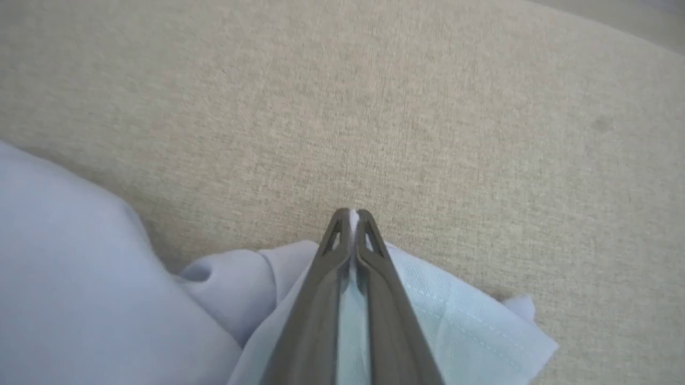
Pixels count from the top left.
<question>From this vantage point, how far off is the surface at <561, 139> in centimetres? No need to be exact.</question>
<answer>15 centimeters</answer>
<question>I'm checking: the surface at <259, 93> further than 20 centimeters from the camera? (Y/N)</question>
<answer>N</answer>
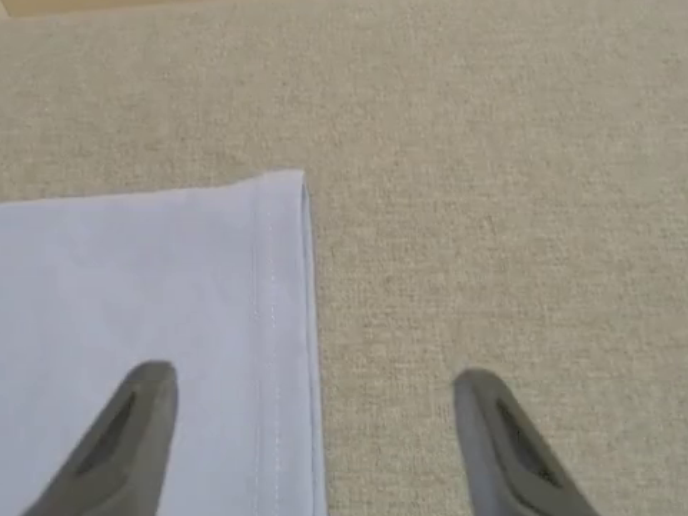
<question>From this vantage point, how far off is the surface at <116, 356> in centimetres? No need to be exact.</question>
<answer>24 centimeters</answer>
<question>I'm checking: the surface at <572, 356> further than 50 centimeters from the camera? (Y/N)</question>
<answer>N</answer>
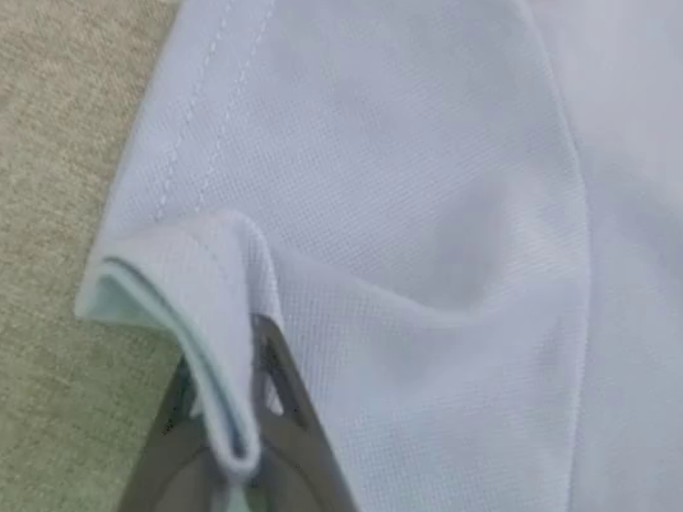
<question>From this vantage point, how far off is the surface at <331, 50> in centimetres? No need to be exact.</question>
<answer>14 centimeters</answer>
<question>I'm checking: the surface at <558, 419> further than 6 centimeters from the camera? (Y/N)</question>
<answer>Y</answer>
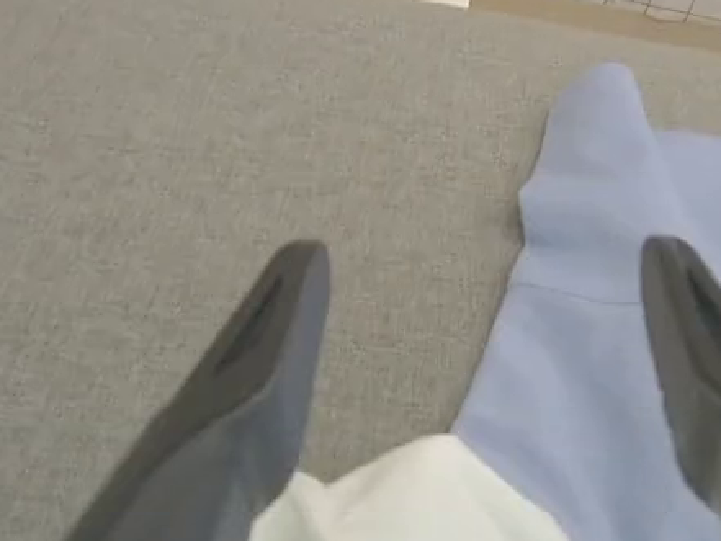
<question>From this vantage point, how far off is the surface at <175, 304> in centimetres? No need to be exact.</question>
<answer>26 centimeters</answer>
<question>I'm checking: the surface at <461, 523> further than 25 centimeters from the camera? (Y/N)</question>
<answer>N</answer>
